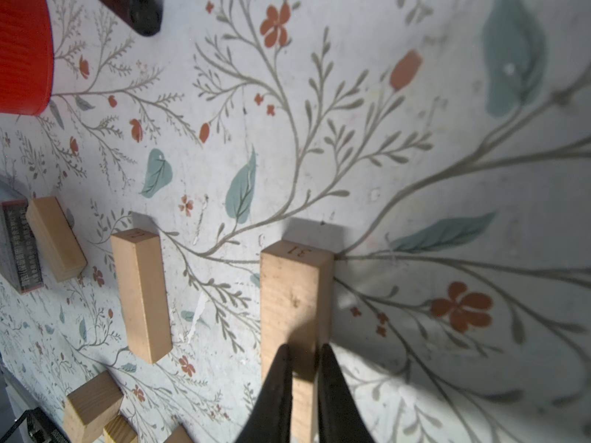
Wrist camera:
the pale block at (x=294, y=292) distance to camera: 8.9 cm
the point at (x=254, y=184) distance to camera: 10.6 cm
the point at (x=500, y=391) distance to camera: 7.5 cm
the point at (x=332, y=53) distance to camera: 7.8 cm
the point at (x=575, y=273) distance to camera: 6.0 cm
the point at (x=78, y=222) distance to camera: 20.1 cm
